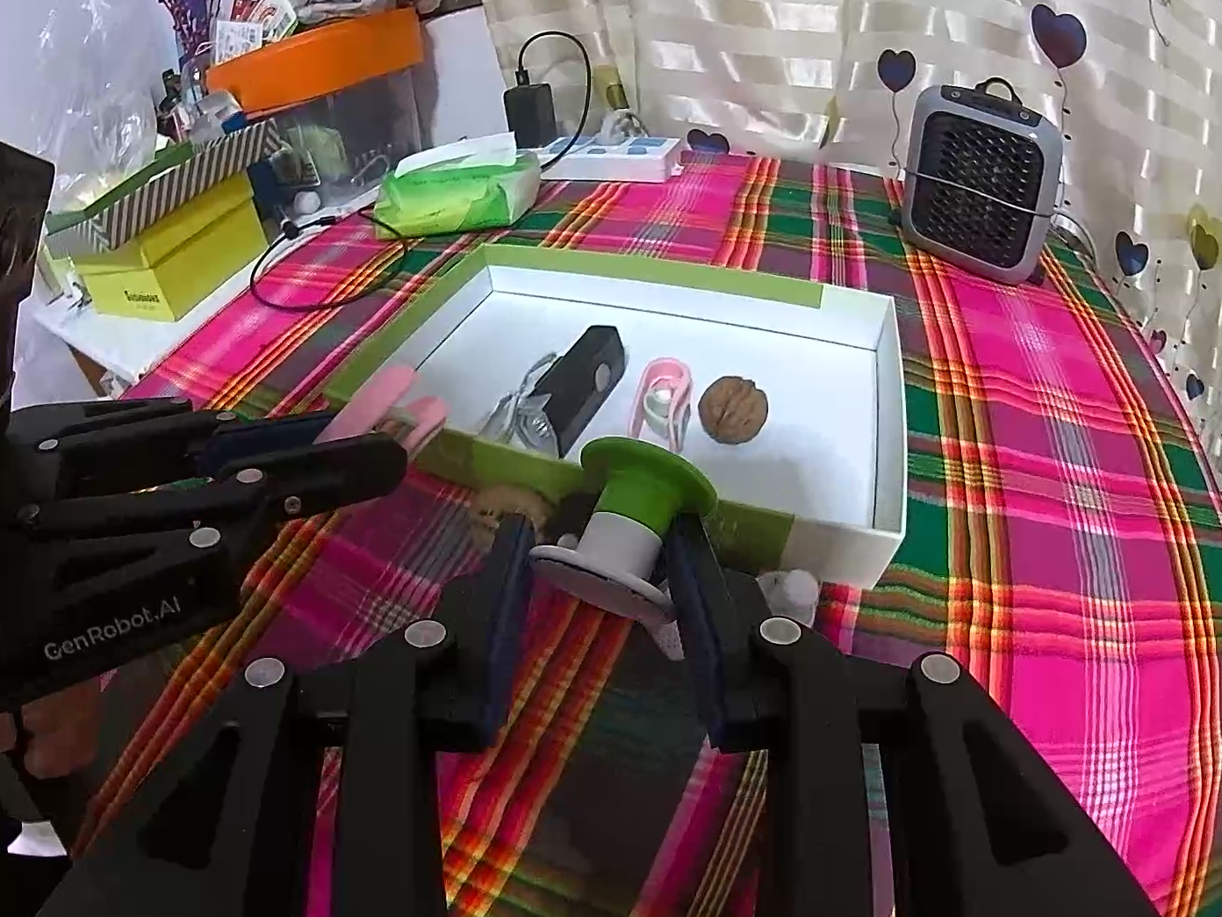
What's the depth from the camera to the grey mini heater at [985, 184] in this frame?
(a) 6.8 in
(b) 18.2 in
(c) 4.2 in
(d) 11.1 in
d
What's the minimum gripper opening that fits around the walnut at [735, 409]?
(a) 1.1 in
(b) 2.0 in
a
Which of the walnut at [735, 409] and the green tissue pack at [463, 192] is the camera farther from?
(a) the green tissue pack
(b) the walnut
a
